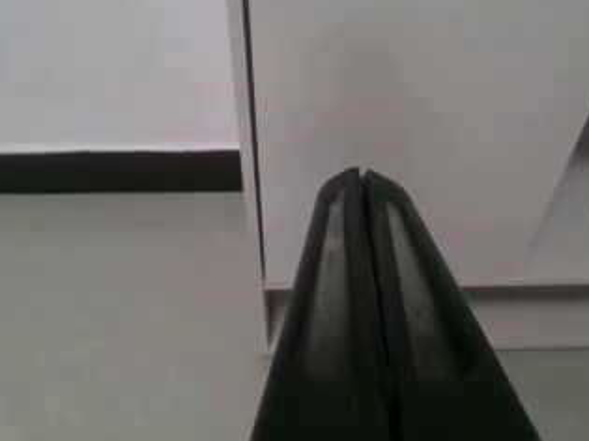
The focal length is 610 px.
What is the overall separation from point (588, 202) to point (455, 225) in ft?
0.634

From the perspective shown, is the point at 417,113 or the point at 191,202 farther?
the point at 191,202

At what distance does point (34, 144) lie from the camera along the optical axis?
2.177ft

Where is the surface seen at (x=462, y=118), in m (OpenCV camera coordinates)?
(0.105, -0.064, 0.376)

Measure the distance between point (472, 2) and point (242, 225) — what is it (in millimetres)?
420

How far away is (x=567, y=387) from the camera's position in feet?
1.946

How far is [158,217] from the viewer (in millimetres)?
694

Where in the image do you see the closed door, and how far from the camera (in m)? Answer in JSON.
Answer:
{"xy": [444, 60], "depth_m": 0.343}

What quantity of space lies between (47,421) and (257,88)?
38.9 cm

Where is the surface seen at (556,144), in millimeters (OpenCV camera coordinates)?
(173, -50, 396)

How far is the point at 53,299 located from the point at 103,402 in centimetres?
13.1

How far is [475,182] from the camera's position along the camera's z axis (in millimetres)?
418

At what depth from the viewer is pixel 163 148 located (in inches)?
26.43

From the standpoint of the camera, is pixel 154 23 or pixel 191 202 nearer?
pixel 154 23

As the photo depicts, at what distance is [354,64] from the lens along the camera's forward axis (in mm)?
343

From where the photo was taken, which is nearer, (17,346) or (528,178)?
(528,178)

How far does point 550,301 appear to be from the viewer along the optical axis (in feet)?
2.077

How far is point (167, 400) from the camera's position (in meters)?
0.572
